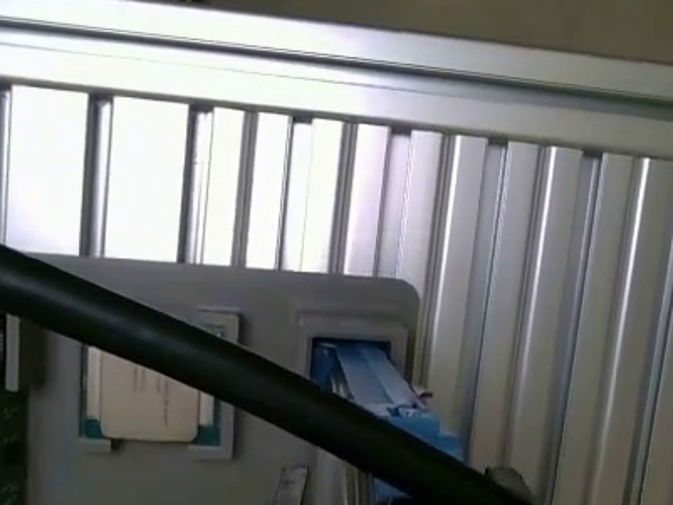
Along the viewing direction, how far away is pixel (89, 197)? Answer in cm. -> 27.0cm
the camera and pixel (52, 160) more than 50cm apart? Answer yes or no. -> no
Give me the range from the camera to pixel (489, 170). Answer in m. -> 0.276m
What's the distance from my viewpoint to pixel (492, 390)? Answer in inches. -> 10.8in
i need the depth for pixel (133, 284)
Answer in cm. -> 26.2cm
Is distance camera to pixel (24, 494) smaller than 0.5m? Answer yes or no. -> yes
